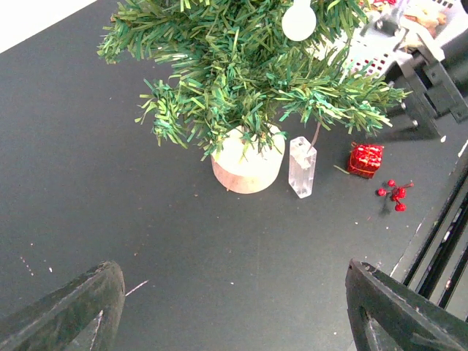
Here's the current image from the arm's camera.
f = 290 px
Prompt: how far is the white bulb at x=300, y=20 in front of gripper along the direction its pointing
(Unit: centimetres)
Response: 7.6 cm

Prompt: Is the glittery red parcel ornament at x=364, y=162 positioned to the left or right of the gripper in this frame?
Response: Right

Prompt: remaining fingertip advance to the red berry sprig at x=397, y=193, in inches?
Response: 10.3 in

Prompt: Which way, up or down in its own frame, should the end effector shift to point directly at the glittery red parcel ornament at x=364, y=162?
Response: Down

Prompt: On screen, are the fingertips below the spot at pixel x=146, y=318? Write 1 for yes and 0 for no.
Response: 0

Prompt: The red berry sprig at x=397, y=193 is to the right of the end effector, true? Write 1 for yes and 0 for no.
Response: 1

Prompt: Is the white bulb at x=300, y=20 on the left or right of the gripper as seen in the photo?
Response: Right

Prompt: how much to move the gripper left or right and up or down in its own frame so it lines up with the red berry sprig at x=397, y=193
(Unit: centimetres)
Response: Right 20.9 cm; down 10.9 cm

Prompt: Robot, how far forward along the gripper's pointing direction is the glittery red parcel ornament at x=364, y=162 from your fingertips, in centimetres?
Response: 27.6 cm

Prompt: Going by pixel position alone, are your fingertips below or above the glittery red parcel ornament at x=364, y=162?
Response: Below

